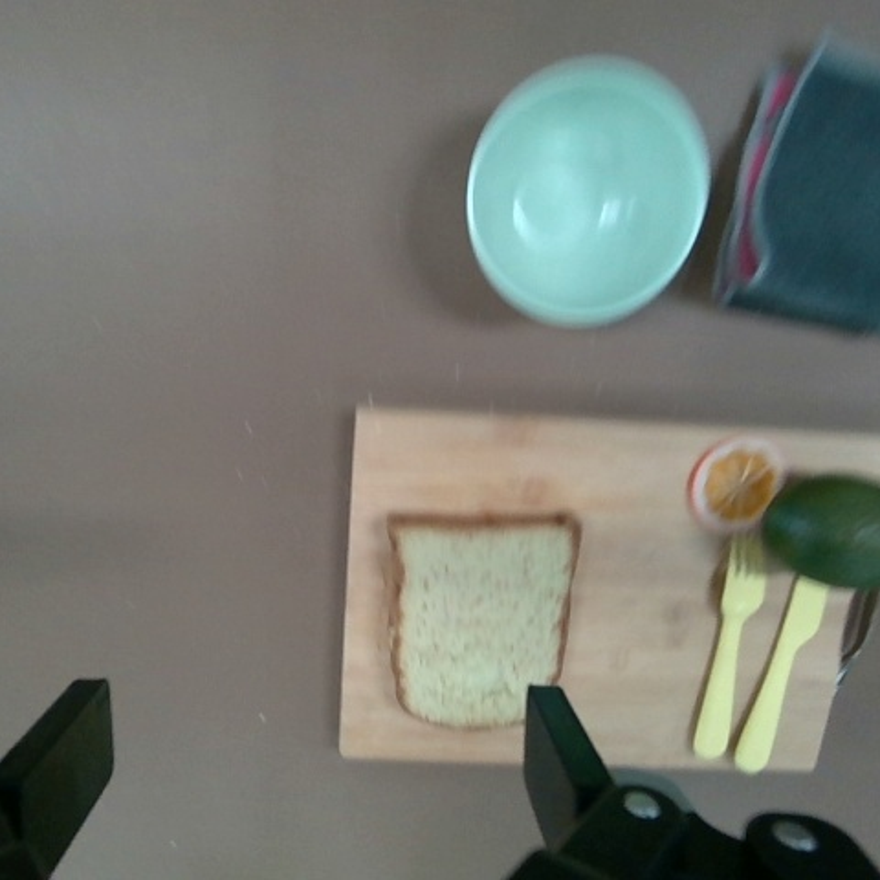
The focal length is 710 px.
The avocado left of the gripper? no
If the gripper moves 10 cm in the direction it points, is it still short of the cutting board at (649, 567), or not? yes
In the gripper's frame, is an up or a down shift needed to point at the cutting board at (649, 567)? down
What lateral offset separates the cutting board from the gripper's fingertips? 18.8 cm right
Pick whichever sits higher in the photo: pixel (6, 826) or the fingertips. the fingertips
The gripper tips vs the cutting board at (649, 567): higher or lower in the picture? lower
